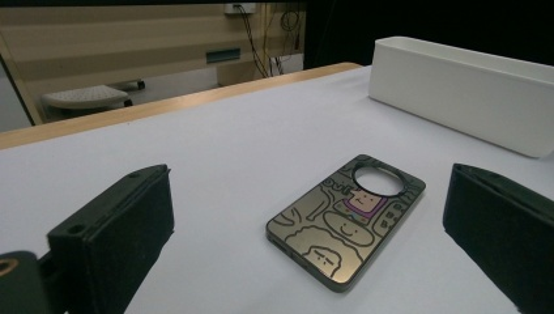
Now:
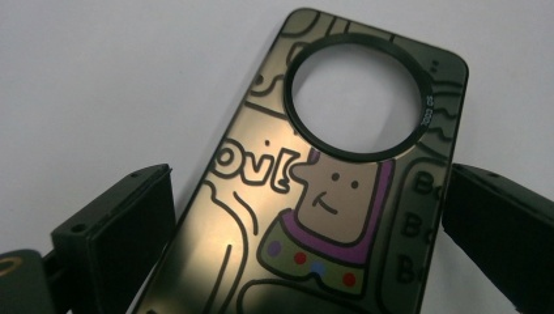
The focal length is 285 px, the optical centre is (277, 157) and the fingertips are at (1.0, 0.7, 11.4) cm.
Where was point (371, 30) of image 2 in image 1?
[389, 166]
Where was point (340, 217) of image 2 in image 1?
[364, 205]
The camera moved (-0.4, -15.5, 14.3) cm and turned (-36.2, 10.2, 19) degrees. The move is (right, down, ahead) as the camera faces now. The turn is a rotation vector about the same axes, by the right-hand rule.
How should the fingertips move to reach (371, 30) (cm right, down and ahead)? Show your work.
Same point in image 1: (389, 166)
Lens distortion: small
Corrected for the turn = (389, 166) rotated by (36.2, -10.2, -19) degrees = (315, -69)
Disparity in y = -69 - 30 = -99 px
Pixels from centre = -69 - 157 = -226 px
Depth = (focal length × move down - pixels from centre × move ahead) / disparity = (285 × (-15.5) - (-226) × 14.3) / (-99) = (-4417.5 - (-3231.8)) / (-99) = -1185.7 / (-99) = 12.0 cm
Right of the camera = (x - centre x) × depth / focal length = (371 - 277) × 12.0 / 285 = 4.0 cm
Down from the camera = (y - centre y) × depth / focal length = (30 - 157) × 12.0 / 285 = -5.3 cm
Offset = (right, down, depth) - fingertips = (4.0, -5.3, 12.0) - (1.0, 0.7, 11.4) = (3.0, -6.0, 0.6) cm
Would the fingertips close on that exact spot? no
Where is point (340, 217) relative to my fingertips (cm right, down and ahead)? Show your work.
Same point in image 1: (364, 205)
Lens distortion: small
Corrected for the turn = (364, 205) rotated by (36.2, -10.2, -19) degrees = (297, -8)
Disparity in y = -8 - 217 = -225 px
Pixels from centre = -8 - 157 = -165 px
Depth = (focal length × move down - pixels from centre × move ahead) / disparity = (285 × (-15.5) - (-165) × 14.3) / (-225) = (-4417.5 - (-2359.5)) / (-225) = -2058 / (-225) = 9.1 cm
Right of the camera = (x - centre x) × depth / focal length = (340 - 277) × 9.1 / 285 = 2.0 cm
Down from the camera = (y - centre y) × depth / focal length = (217 - 157) × 9.1 / 285 = 1.9 cm
Offset = (right, down, depth) - fingertips = (2.0, 1.9, 9.1) - (1.0, 0.7, 11.4) = (1.0, 1.2, -2.3) cm
Would the fingertips close on that exact spot? yes
